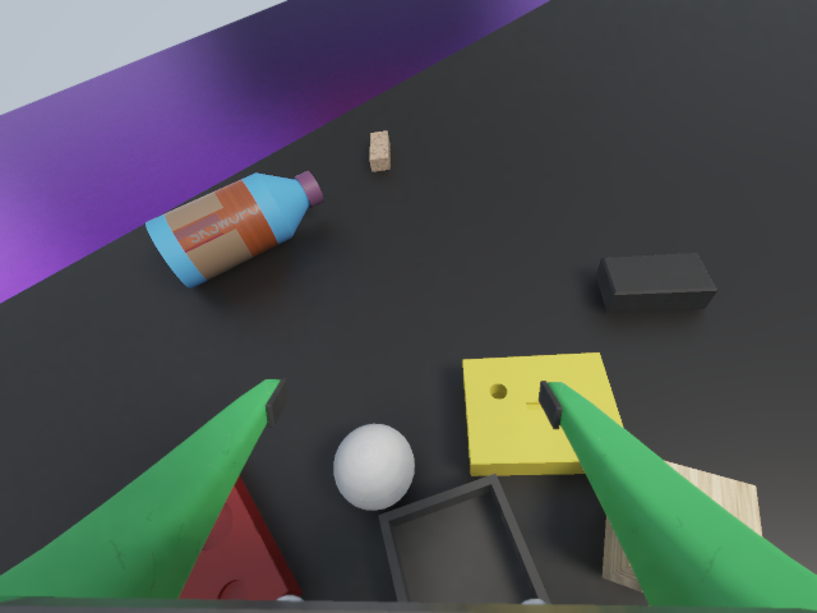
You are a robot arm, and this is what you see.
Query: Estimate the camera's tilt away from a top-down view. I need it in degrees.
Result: 39
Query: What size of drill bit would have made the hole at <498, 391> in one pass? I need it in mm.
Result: 10
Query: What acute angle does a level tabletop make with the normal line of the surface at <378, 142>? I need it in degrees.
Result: 90
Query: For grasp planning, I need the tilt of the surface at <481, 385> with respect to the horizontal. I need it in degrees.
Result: 0
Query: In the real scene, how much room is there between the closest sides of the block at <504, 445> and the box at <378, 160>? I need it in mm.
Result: 252
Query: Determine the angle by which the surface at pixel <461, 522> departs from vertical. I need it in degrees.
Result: 90
